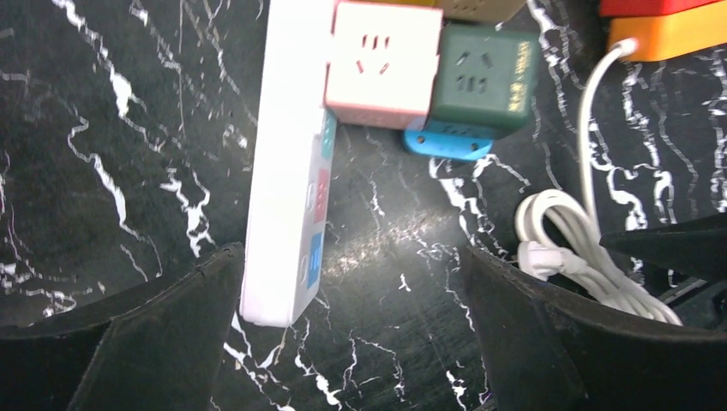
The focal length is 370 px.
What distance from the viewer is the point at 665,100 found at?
0.333m

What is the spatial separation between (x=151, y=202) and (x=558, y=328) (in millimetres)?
260

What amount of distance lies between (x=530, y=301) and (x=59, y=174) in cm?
28.9

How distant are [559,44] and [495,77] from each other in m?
0.148

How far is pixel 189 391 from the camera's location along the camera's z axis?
10.3cm

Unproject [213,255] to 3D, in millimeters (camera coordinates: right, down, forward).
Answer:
(-51, 16, 130)

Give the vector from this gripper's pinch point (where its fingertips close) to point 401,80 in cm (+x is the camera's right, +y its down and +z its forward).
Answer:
(2.7, -8.9, 5.6)

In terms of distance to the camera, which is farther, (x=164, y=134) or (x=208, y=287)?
(x=164, y=134)

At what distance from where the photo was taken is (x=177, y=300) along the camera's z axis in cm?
9.6

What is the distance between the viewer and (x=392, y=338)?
29.9 centimetres

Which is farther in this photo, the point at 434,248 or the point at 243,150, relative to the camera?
the point at 434,248

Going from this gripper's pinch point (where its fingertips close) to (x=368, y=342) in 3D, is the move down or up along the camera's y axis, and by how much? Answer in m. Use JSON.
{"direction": "down", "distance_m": 0.089}

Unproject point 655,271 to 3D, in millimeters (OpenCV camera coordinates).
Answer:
(282, 60, 346)

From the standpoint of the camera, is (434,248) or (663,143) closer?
(434,248)

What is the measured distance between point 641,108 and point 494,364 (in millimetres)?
334

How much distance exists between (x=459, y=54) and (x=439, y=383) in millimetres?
255

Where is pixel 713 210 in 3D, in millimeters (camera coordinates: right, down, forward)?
(345, 1, 354)

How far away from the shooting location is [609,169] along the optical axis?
1.073ft

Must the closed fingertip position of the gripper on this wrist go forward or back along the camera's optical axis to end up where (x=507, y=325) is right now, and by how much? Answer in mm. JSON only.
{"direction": "back", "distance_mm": 47}

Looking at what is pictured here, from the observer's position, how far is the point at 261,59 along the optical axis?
264 millimetres

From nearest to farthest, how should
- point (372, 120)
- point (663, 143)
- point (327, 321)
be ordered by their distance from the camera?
point (372, 120)
point (327, 321)
point (663, 143)

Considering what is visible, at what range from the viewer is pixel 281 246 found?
198 mm

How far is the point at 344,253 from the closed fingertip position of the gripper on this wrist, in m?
0.138

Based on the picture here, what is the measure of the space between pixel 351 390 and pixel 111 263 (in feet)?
0.661

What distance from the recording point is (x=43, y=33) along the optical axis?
237 mm

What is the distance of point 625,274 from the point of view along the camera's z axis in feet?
1.113

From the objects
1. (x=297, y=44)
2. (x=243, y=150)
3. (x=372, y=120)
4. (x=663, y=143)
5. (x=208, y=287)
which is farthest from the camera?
(x=663, y=143)
